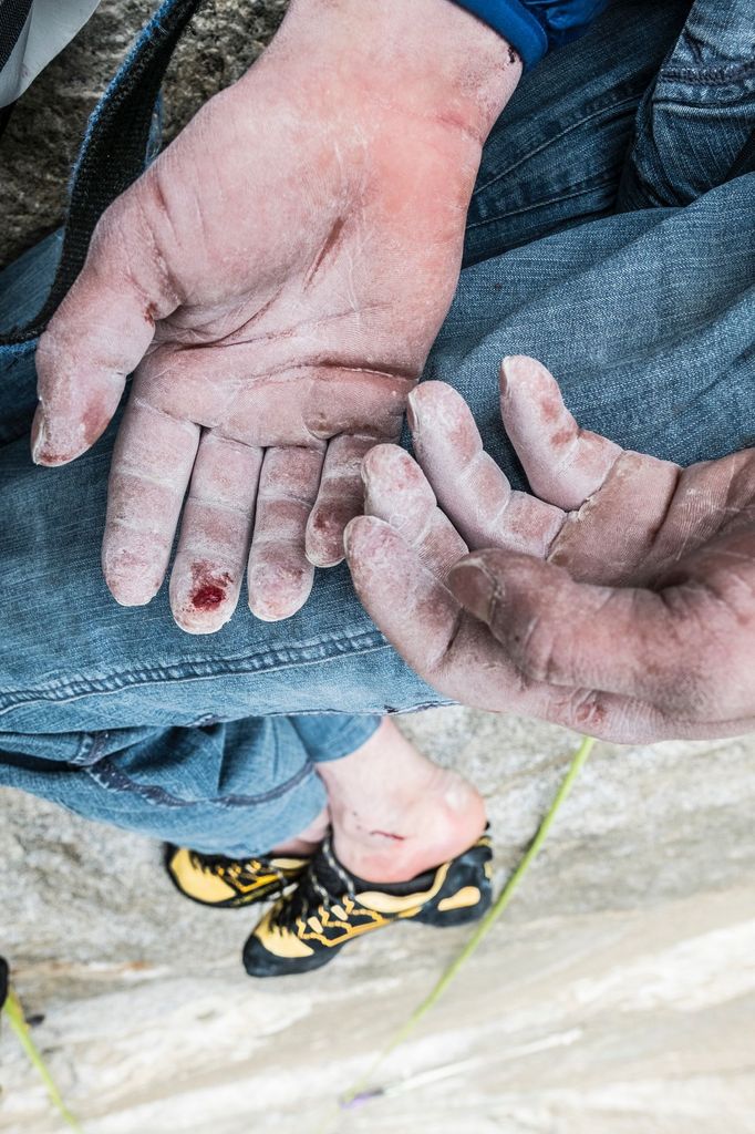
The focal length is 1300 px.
### Looking at the yellow and black climbing shoe at (362, 909), how wide is it?
About 97 mm

### How long is the yellow and black climbing shoe at (362, 909) please?
About 240 mm

